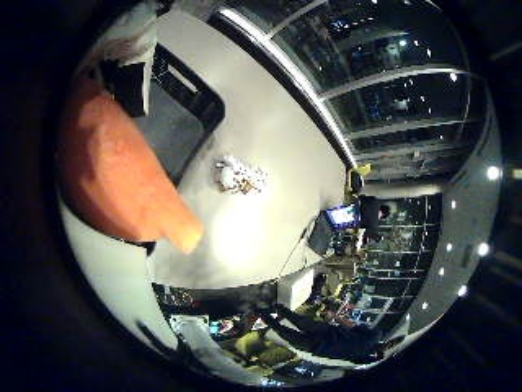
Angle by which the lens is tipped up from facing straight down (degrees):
38 deg
